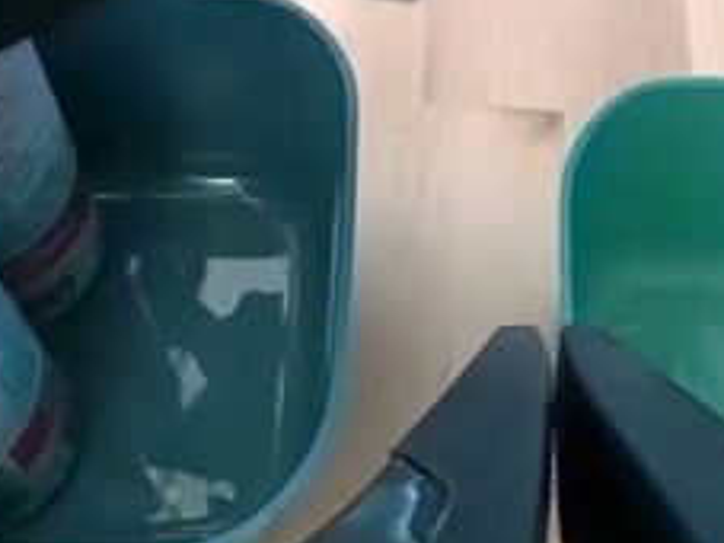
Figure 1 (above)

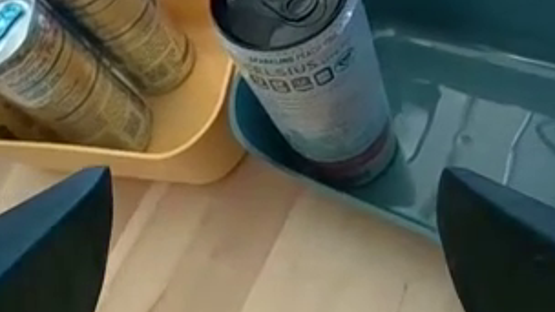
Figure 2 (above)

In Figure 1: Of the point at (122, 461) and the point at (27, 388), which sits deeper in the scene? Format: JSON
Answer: {"answer": "point at (122, 461)"}
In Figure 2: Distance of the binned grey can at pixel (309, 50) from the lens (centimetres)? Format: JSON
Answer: {"answer_cm": 21.2}
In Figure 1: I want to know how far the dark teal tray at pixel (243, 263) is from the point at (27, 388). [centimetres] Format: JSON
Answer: {"answer_cm": 9.0}
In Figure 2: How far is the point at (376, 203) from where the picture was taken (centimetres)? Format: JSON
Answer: {"answer_cm": 34.0}
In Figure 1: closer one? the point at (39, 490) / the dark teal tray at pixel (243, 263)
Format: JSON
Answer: {"answer": "point at (39, 490)"}
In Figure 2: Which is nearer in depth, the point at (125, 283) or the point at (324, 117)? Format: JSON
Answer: {"answer": "point at (324, 117)"}
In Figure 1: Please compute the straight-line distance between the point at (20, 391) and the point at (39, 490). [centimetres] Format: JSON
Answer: {"answer_cm": 4.2}
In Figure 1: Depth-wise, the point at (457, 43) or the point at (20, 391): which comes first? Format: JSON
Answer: {"answer": "point at (20, 391)"}
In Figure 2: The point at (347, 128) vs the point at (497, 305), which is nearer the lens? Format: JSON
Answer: {"answer": "point at (497, 305)"}
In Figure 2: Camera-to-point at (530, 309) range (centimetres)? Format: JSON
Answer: {"answer_cm": 8.5}
